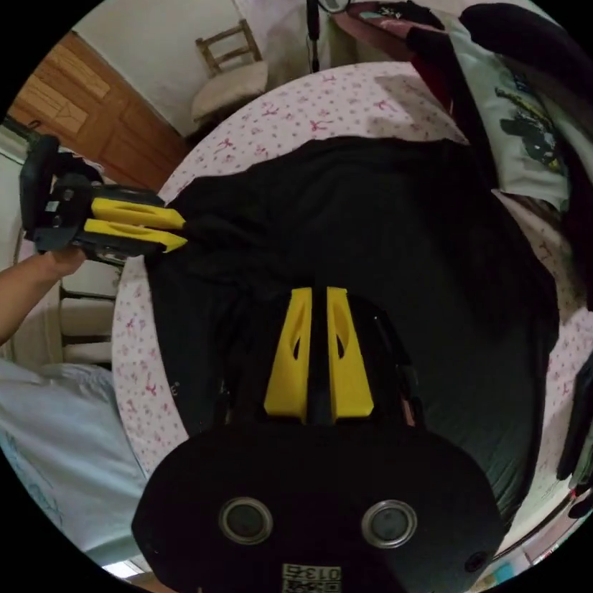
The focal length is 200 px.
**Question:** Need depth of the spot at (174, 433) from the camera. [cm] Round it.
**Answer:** The camera is 20 cm from the spot at (174, 433).

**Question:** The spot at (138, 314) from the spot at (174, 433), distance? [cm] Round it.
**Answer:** 16 cm

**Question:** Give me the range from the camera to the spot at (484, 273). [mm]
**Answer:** The depth is 130 mm.

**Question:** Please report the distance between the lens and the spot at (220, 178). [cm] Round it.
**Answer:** Approximately 21 cm.

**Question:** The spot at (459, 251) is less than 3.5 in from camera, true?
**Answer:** Nope

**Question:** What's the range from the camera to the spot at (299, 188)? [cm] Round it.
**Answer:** 18 cm, roughly.

